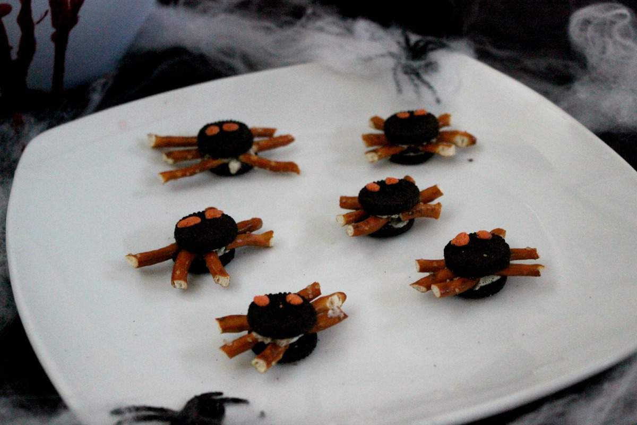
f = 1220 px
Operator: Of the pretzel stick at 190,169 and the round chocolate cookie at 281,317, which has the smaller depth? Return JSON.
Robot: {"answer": "round chocolate cookie"}
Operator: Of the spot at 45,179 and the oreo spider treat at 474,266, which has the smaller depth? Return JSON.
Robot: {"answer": "oreo spider treat at 474,266"}
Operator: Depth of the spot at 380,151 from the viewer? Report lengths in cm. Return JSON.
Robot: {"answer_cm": 96.0}
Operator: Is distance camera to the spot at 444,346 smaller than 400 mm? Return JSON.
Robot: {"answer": false}
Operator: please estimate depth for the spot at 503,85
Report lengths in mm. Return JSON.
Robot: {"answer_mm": 1016}
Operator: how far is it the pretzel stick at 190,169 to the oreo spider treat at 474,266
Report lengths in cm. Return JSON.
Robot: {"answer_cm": 26.1}
